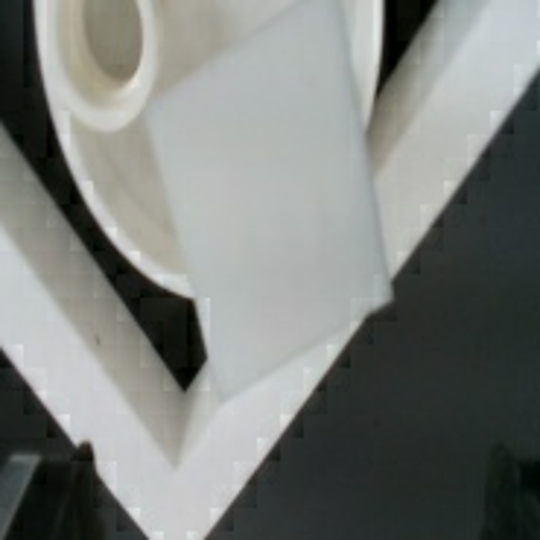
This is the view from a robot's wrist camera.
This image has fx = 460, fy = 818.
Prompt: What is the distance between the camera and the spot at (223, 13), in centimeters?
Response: 15.3 cm

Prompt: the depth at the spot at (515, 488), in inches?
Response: 3.1 in

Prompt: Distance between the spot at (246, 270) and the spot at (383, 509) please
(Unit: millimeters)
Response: 157 mm

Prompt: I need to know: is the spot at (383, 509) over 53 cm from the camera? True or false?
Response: False

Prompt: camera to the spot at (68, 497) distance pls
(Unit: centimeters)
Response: 7.3 cm

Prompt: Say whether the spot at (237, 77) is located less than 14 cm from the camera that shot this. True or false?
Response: True

